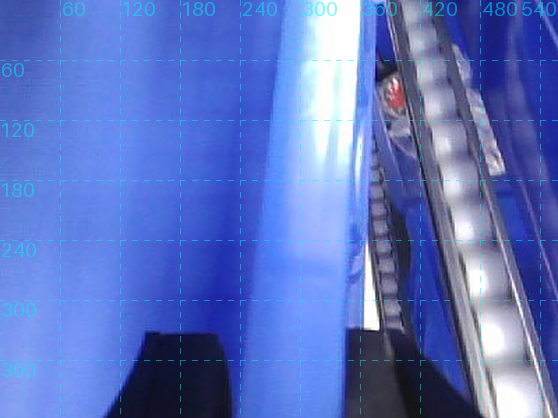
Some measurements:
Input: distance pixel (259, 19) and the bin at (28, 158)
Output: 13.1 centimeters
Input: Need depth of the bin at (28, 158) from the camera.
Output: 31.5 centimeters
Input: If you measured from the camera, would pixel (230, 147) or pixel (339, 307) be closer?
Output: Pixel (339, 307)
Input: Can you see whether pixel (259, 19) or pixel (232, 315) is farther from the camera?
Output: Pixel (259, 19)
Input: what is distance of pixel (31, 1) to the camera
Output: 35.5 centimeters
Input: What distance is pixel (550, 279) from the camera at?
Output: 34.6 centimeters
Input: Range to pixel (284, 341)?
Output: 9.7 centimeters
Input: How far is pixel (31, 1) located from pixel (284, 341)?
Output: 31.5 centimeters
